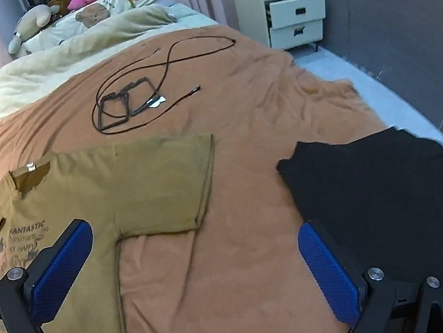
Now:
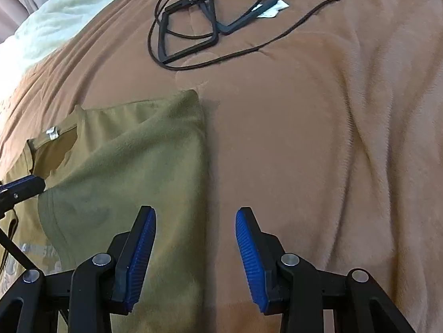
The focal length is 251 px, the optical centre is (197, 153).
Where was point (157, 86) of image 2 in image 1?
[97, 142]
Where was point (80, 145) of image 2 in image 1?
[53, 172]
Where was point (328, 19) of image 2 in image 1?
[180, 107]
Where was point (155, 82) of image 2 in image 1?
[96, 140]
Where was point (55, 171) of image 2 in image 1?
[35, 186]
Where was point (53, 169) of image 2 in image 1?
[33, 185]
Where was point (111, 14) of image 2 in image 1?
[65, 92]
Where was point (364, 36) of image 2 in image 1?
[195, 114]
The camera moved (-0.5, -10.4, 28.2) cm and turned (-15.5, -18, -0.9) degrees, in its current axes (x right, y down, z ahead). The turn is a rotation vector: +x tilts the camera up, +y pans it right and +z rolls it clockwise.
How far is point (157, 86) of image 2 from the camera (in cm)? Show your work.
Match in image 1: (97, 142)
Lens distortion: too large to triangulate
Depth by eye ~ 29.6 cm
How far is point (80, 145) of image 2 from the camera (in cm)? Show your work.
Match in image 1: (53, 172)
Lens distortion: too large to triangulate
Depth by eye ~ 31.0 cm
